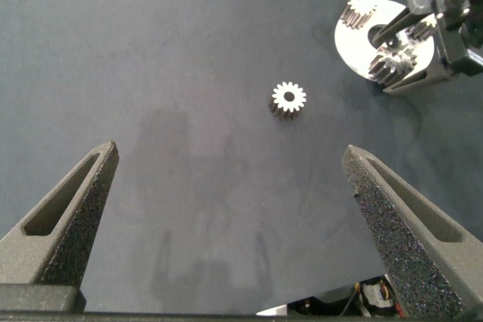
(1) Wider than 6.4 cm? I mean the smaller gear @ (392, 65). (Y/N)
Solution: N
(2) What is the distance between the camera and the smaller gear @ (392, 65)? No need to be exact. Use a full sentence.
Solution: The smaller gear @ (392, 65) lies at roughly 37 cm from the camera.
